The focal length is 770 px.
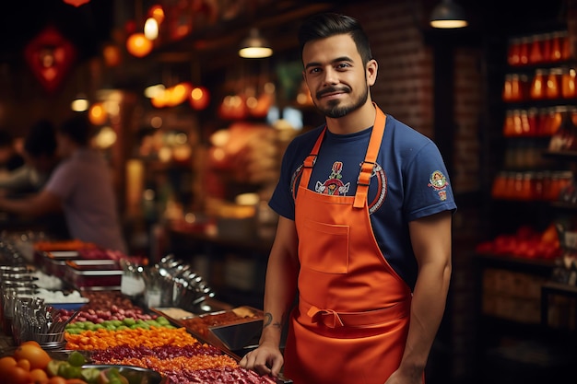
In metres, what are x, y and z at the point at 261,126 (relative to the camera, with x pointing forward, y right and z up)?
(10.19, -0.36, 0.87)

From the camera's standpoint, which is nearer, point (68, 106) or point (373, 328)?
point (373, 328)

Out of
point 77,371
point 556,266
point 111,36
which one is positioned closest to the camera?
point 77,371

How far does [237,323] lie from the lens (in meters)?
3.29

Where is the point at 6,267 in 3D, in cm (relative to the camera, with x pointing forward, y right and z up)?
(419, -153, -41)

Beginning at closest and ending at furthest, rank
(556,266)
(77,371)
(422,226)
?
(77,371)
(422,226)
(556,266)

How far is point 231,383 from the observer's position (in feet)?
8.16

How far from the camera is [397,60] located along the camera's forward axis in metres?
6.56

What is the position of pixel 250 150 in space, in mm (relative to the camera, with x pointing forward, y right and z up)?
(9547, -475, 515)

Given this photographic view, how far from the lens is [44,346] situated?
287cm

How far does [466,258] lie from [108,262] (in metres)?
3.31

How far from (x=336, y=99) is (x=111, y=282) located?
6.72 feet

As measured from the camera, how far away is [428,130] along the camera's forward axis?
6391mm

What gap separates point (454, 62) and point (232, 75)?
4714mm

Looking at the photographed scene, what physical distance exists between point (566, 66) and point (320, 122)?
259 cm

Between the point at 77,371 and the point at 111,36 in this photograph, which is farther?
the point at 111,36

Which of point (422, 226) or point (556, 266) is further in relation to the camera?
point (556, 266)

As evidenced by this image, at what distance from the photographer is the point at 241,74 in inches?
406

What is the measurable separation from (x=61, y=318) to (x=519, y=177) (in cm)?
435

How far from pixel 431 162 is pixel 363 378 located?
856 mm

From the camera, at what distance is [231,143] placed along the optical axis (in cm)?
995

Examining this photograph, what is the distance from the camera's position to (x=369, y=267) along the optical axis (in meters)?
2.89

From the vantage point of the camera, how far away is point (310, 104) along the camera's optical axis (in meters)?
7.98
